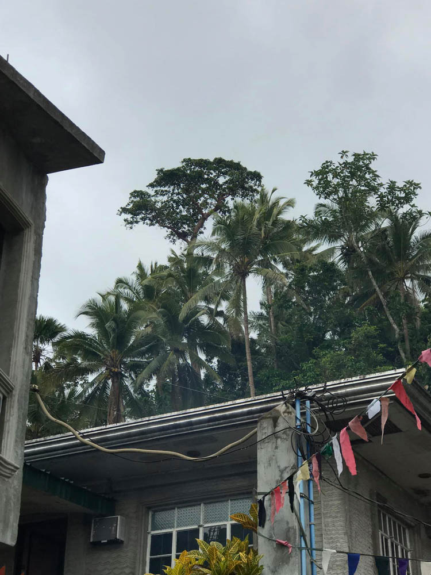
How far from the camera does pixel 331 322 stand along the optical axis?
3959 cm

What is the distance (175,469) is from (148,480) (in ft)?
1.75

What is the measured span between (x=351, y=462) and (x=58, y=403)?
92.1ft

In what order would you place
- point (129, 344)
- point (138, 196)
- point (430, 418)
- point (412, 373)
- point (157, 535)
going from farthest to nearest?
point (138, 196), point (129, 344), point (157, 535), point (430, 418), point (412, 373)

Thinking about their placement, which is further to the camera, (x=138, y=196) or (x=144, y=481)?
(x=138, y=196)

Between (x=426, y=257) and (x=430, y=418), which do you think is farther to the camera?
(x=426, y=257)

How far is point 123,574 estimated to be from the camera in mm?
12273

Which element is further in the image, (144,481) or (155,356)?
(155,356)

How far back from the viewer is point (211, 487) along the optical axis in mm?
12227

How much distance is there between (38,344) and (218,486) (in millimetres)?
23355

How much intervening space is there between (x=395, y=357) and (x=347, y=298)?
20.3 feet

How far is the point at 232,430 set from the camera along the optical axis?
11086 millimetres

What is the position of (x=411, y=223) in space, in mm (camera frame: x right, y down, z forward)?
(9799, -3209, 39906)

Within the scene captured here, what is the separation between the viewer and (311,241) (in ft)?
139

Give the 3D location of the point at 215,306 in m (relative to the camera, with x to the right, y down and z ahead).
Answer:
(0.01, 0.96, 40.81)

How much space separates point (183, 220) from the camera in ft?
172

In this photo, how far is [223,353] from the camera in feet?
141

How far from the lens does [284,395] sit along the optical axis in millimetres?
9438

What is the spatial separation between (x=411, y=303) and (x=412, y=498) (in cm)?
2891

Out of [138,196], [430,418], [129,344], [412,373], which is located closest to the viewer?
[412,373]

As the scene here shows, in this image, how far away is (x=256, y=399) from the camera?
10688 mm

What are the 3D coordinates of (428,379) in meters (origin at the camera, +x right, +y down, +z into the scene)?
(8.93, 3.87, 33.41)

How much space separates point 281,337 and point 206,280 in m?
5.00
